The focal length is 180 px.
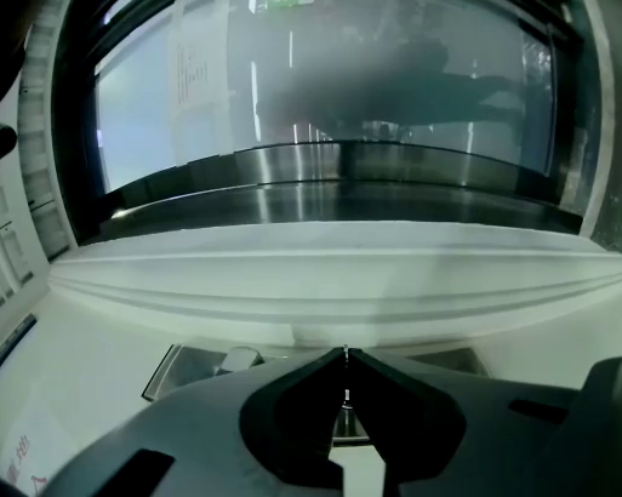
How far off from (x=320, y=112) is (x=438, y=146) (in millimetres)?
354

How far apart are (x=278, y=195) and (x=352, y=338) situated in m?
0.452

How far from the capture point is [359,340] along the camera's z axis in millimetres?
158

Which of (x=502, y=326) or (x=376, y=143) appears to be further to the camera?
(x=376, y=143)

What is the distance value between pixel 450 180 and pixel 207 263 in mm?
667

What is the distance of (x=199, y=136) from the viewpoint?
0.507 meters

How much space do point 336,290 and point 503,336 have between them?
7.90 inches

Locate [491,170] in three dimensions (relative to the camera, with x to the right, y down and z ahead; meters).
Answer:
(0.595, -0.284, 0.419)

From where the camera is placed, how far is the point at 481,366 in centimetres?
10.2

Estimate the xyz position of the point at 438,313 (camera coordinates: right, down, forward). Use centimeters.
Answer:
(12.8, 6.6, 15.1)

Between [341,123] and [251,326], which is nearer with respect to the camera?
[251,326]

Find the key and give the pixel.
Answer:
(344, 399)

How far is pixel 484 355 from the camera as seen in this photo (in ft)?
0.366

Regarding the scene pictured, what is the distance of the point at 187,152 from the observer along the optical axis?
53.3 centimetres

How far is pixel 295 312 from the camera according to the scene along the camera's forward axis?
0.582 ft

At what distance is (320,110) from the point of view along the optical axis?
0.440 metres

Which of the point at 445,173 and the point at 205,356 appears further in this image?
the point at 445,173

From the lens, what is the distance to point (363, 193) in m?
0.484
